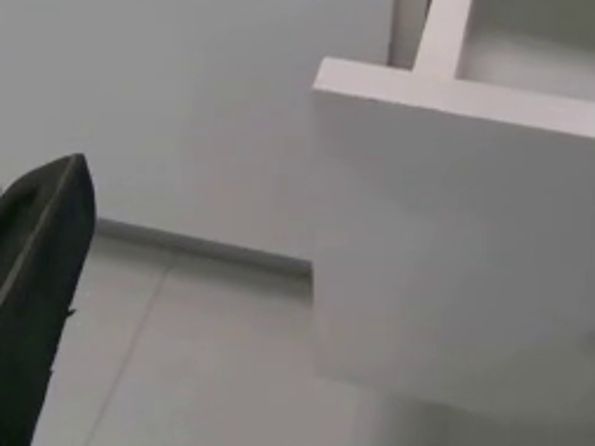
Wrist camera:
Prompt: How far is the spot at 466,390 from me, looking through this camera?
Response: 0.368 metres

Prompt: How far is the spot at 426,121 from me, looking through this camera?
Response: 0.253 metres

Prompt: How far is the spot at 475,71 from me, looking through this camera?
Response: 0.498 metres

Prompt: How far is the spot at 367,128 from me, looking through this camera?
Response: 0.262 metres

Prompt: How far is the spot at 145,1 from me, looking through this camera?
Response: 0.493 metres

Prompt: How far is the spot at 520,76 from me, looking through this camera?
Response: 0.494 metres

